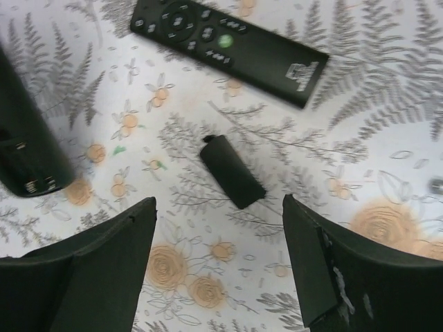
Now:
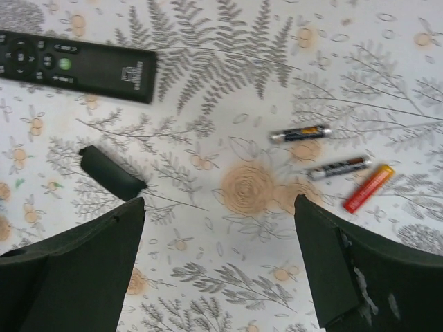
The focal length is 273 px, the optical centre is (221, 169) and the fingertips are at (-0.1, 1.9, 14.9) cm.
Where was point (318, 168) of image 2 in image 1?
out of view
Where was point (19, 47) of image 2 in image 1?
[179, 11]
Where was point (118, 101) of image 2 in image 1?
[263, 96]
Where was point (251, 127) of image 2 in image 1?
[411, 168]
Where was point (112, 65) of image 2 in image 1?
[280, 57]
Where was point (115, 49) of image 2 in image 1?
[288, 41]
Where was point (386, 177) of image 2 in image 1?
out of view
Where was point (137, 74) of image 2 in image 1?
[307, 74]
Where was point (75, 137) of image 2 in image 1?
[200, 120]
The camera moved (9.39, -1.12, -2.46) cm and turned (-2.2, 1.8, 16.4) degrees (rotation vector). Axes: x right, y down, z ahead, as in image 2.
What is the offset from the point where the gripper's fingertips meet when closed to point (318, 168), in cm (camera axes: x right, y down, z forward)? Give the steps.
Same point in image 1: out of view, so can't triangulate
Depth ≈ 20.6 cm
Right of the camera = (x − centre x) × depth ÷ focal length = (318 − 221) × 20.6 ÷ 273 = 7.3 cm
Down from the camera = (y − centre y) × depth ÷ focal length = (168 − 169) × 20.6 ÷ 273 = -0.1 cm
From the fingertips = (right, down, depth) − fingertips = (7.3, -0.1, 20.6) − (-0.1, 1.9, 14.9) = (7.4, -2.0, 5.7) cm
Is that point where the fingertips would close? no
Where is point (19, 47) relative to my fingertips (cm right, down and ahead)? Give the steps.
Same point in image 1: (179, 11)
Lens distortion: small
With the camera's turn undone = (179, 11) rotated by (2.2, -1.8, -16.4) degrees = (123, 16)
Parallax in x = 123 − 19 = 104 px
Pixels from centre = 123 − 221 = -98 px
Depth = (focal length × move right − pixels from centre × move ahead) ÷ parallax = (273 × 9.39 − (-98) × (-2.46)) ÷ 104 = (2563.47 − 241.08) ÷ 104 = 2322.39 ÷ 104 = 22.3 cm
Right of the camera ≈ -16.8 cm
Down from the camera ≈ -10.1 cm
From the fingertips = (right, down, depth) − fingertips = (-16.8, -10.1, 22.3) − (-0.1, 1.9, 14.9) = (-16.7, -12.0, 7.4) cm
Is that point where the fingertips would close? no
